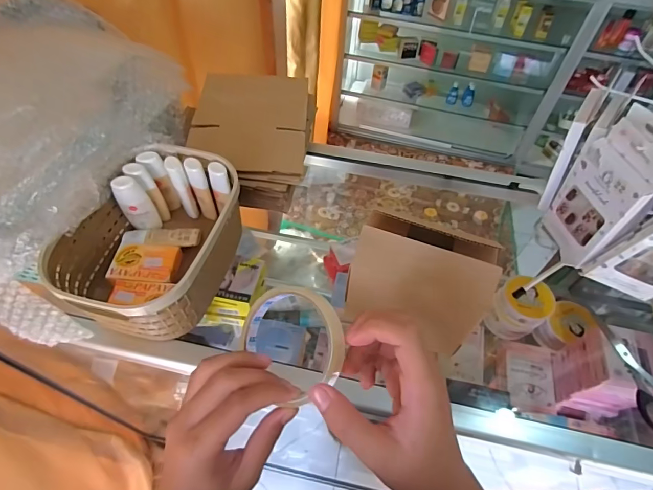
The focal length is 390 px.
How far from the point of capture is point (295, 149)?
53.7 cm

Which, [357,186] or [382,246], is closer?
[382,246]

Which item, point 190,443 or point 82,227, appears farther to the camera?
point 82,227

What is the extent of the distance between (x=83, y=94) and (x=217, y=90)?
17.0cm

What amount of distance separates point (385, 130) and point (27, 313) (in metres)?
1.832

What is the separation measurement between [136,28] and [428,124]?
1.625 meters

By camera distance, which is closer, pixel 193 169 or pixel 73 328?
pixel 73 328

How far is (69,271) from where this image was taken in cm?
43.2

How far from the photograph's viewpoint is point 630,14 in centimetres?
146.6

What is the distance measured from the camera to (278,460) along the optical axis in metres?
1.120

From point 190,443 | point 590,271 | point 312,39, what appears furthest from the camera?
point 312,39

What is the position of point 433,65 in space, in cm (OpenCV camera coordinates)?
(47.6, -79.4, 174.8)

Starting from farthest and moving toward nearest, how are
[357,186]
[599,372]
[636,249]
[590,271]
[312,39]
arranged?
[357,186]
[312,39]
[599,372]
[590,271]
[636,249]

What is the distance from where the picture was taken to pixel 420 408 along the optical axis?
257 mm

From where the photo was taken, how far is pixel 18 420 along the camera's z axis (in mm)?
649

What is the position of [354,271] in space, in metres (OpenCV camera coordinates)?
(0.027, 0.026, 0.385)

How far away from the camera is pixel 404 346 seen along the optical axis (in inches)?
9.93

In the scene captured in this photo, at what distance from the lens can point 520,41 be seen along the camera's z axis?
1612 mm

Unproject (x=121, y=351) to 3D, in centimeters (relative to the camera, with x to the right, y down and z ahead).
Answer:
(-24.0, 12.5, 46.2)

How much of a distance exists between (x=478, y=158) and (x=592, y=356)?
5.239 ft

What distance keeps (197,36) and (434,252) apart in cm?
71.2

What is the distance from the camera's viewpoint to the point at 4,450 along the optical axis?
1.944 feet

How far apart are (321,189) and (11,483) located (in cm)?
154.2
